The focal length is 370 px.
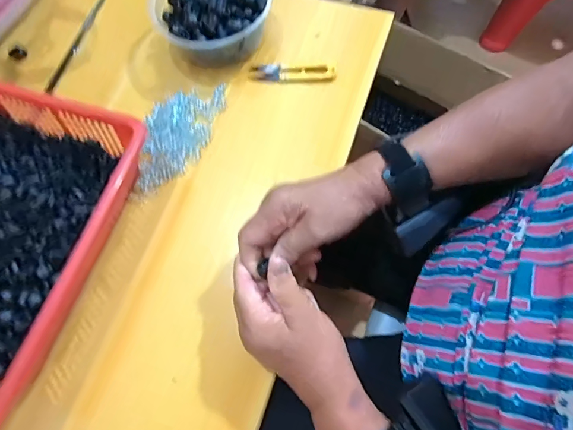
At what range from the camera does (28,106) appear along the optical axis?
0.407m

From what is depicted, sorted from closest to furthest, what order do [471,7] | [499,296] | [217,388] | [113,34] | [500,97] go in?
1. [499,296]
2. [500,97]
3. [217,388]
4. [113,34]
5. [471,7]

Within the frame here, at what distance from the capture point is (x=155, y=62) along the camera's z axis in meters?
0.482

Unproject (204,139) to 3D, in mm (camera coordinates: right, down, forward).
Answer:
(-94, -87, 434)

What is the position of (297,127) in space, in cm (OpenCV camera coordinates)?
(1.5, -11.3, 47.7)

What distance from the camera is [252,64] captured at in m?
0.466

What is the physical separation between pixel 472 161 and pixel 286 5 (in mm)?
339

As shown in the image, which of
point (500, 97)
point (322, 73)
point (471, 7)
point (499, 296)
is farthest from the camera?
point (471, 7)

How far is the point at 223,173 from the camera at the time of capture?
0.491m

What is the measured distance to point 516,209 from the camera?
0.288 m

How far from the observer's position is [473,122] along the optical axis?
28.2 centimetres

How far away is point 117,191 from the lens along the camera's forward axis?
0.398m

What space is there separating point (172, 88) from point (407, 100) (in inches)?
24.84

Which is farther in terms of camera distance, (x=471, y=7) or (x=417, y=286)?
(x=471, y=7)

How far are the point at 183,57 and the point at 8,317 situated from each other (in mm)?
345

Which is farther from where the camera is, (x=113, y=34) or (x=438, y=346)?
(x=113, y=34)

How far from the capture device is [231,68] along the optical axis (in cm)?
46.9

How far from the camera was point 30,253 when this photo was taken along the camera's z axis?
1.255 feet

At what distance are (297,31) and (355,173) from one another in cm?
27.7

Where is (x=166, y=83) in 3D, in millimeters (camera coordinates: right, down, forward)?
(-150, -166, 475)

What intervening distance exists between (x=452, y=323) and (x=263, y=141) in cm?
31.7

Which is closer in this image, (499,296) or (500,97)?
(499,296)

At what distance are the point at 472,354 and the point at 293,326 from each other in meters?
0.129
